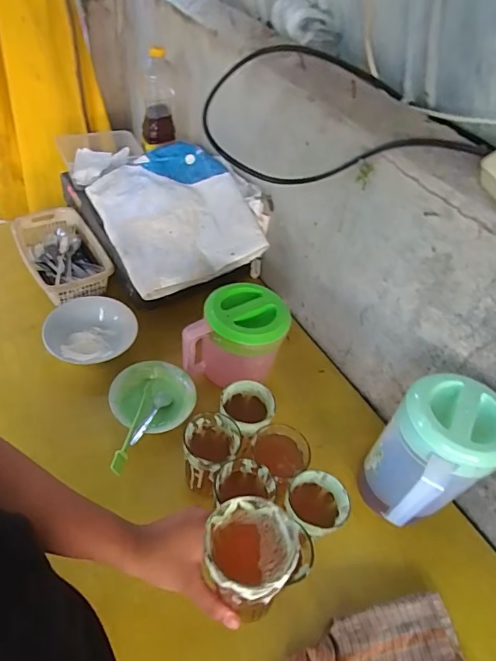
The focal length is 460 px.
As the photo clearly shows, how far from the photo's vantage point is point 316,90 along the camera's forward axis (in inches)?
30.25

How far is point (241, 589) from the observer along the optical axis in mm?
352

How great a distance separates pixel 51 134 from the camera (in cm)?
124.8

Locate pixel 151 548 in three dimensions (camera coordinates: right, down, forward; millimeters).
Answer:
(-99, 218, 429)

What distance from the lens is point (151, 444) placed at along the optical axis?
0.739 meters

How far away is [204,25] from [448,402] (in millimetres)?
847

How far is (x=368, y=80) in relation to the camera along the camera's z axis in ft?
2.420

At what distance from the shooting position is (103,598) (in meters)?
0.582

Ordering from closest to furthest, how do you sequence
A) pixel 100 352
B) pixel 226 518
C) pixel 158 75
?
1. pixel 226 518
2. pixel 100 352
3. pixel 158 75

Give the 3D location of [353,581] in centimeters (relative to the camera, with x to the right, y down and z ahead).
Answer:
(13.9, 35.2, 63.2)

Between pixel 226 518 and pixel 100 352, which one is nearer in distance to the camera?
pixel 226 518

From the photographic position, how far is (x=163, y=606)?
578mm

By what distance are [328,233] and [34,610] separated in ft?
2.319

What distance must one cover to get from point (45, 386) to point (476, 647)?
0.733 metres

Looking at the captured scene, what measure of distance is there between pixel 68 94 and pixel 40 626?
1264mm

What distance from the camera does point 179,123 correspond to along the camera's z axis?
3.571ft

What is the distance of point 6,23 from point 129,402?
0.950 metres

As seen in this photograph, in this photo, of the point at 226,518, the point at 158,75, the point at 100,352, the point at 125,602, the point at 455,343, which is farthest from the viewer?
the point at 158,75

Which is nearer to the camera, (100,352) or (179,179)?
(100,352)

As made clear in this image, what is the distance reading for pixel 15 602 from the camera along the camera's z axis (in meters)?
0.264

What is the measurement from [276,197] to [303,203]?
0.090 meters

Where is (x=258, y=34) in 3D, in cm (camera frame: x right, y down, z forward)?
(0.6, -51.6, 86.4)

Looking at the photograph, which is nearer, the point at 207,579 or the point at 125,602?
the point at 207,579
